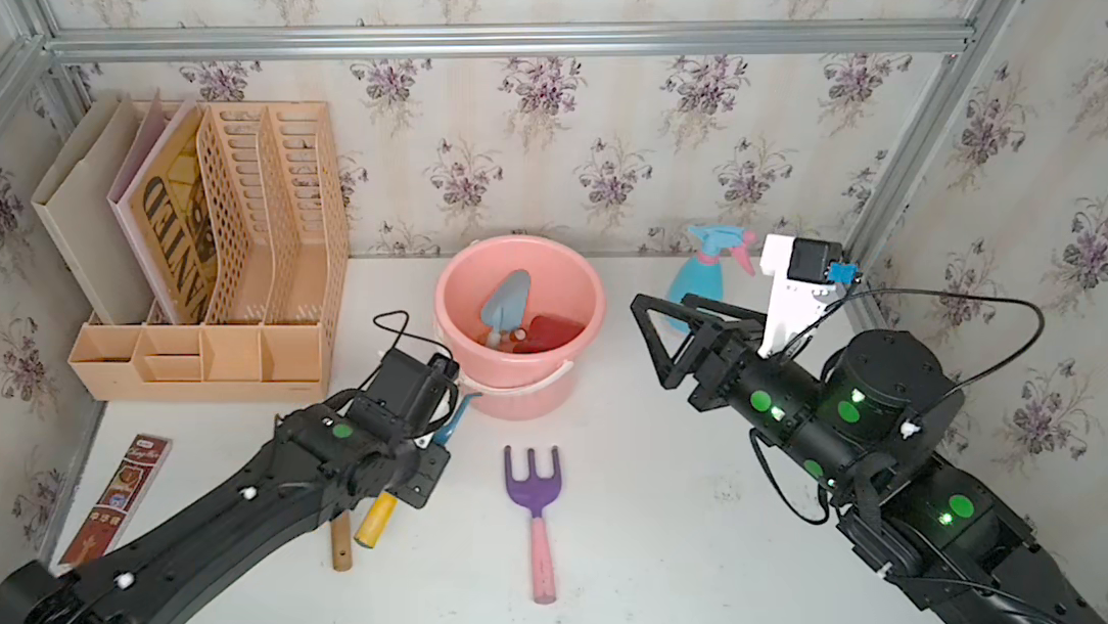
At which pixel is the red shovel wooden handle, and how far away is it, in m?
(544, 332), 0.996 m
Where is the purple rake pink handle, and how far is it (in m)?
(537, 490), 0.954 m
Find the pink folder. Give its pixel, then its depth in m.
(158, 129), 0.948 m
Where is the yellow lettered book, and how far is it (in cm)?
(173, 213), 97.2 cm
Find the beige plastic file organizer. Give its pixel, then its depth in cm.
(274, 198), 108.0 cm
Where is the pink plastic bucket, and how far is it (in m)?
(517, 315), 1.045 m
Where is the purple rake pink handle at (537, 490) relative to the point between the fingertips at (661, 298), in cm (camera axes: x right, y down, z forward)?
-8.0, 23.3, 32.1
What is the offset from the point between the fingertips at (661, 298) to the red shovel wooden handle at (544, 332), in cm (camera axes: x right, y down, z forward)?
-6.7, 3.2, 36.4
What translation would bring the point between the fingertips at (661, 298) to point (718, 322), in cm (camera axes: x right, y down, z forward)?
1.9, 2.1, -9.0
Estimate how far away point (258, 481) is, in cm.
53.1
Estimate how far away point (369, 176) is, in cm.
116.6
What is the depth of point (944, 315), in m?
1.085
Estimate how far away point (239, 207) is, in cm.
116.3
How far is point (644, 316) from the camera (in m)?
0.595
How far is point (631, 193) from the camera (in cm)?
119.5
